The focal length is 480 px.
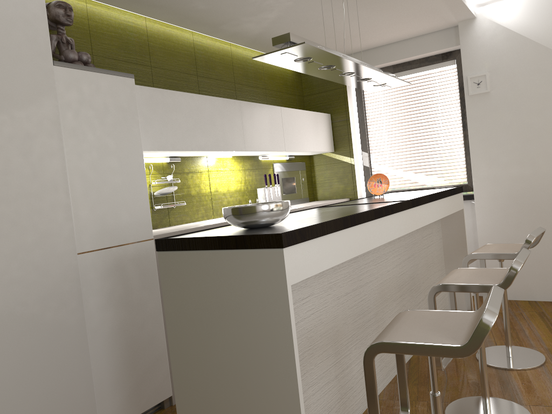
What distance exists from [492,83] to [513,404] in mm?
2980

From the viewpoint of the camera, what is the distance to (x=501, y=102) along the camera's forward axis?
4.41m

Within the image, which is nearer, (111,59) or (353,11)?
(111,59)

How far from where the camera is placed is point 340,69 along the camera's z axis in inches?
117

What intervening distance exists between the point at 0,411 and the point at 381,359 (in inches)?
80.7

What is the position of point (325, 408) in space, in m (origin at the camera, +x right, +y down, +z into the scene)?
(0.24, 0.98, 2.32)

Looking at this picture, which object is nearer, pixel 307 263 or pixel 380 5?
pixel 307 263

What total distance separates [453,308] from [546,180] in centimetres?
225

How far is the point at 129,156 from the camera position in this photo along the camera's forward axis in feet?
9.40

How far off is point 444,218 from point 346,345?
84.3 inches

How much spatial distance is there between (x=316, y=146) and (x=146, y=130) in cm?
235

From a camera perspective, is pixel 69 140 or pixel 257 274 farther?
pixel 69 140

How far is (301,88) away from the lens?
561cm

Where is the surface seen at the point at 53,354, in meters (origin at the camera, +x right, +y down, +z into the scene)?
(-1.11, 0.73, 2.38)

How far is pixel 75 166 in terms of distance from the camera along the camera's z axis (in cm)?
256

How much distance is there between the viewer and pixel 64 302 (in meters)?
2.45

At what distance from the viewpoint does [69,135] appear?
254 centimetres

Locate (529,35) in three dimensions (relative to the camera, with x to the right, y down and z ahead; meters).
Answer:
(2.24, -1.52, 4.23)

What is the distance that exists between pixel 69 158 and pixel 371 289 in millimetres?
1859

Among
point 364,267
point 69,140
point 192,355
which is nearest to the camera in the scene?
point 192,355

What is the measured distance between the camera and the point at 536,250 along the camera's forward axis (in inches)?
172

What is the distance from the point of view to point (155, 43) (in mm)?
3733

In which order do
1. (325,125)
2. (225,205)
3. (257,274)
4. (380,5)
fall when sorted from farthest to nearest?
(325,125)
(225,205)
(380,5)
(257,274)
